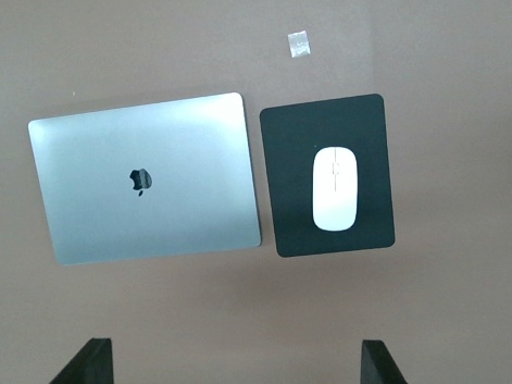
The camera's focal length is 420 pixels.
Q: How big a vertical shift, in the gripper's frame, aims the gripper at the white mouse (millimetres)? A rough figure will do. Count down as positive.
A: -19
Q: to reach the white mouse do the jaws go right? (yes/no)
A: yes
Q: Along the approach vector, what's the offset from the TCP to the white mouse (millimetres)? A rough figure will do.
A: 410
